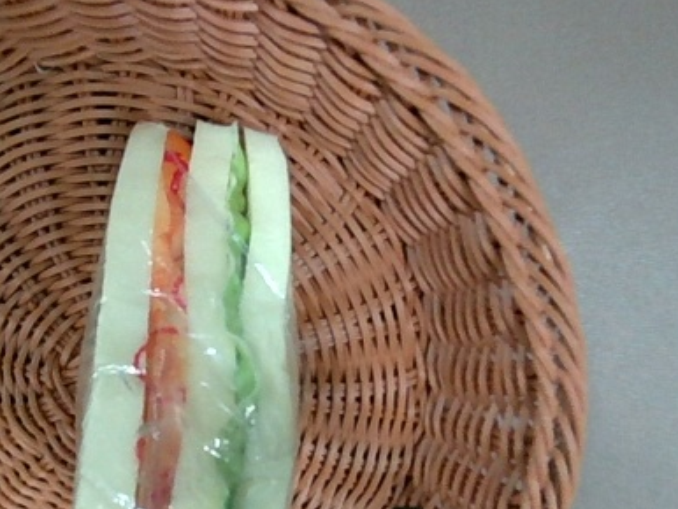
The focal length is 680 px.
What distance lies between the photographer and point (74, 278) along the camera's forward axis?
9.14 inches

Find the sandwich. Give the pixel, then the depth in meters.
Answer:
[183,434], 0.142 meters

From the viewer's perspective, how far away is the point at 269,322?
0.551 ft

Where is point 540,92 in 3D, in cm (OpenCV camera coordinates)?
(6.9, -5.6, 24.6)

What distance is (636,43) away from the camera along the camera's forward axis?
0.805ft

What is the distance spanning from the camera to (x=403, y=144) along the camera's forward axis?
0.20 meters

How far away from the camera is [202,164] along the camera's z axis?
18.8 centimetres

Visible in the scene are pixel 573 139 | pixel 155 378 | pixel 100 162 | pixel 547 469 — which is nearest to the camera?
pixel 155 378

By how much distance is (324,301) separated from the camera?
23.3 cm

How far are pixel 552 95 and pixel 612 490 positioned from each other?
0.496 feet

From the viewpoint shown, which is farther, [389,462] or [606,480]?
[606,480]

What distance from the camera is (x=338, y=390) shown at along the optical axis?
0.24 meters

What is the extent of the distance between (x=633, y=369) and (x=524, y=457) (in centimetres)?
7.9

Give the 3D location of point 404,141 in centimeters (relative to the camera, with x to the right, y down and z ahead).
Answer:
(1.9, -3.2, 20.2)

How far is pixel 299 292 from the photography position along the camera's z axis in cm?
23.2

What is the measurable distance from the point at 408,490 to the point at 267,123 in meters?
0.14

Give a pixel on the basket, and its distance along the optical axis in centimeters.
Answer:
(454, 220), 20.8 centimeters

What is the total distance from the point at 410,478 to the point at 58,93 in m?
0.18

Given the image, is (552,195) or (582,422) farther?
(552,195)
